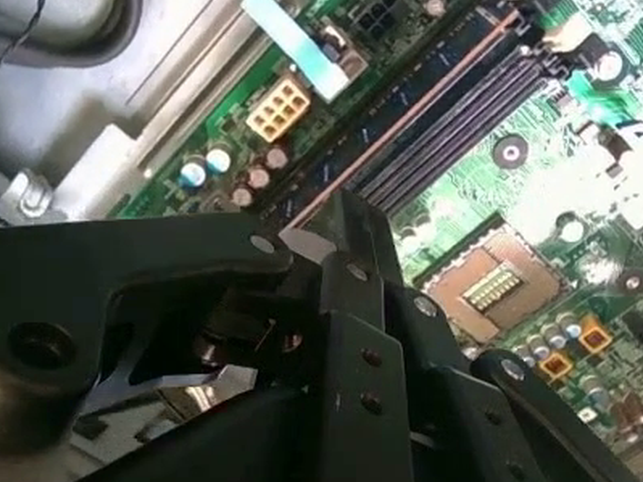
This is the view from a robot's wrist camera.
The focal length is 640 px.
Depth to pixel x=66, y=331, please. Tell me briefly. The depth at pixel x=66, y=331 is 7 cm.
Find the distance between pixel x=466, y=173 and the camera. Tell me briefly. The photo places pixel x=466, y=173 at a depth of 22 cm.
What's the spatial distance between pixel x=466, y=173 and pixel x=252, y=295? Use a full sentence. The actual distance between pixel x=466, y=173 and pixel x=252, y=295 is close to 13 cm.
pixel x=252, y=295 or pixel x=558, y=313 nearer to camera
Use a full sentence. Comparing pixel x=252, y=295 and pixel x=558, y=313, the smaller distance from the camera belongs to pixel x=252, y=295.
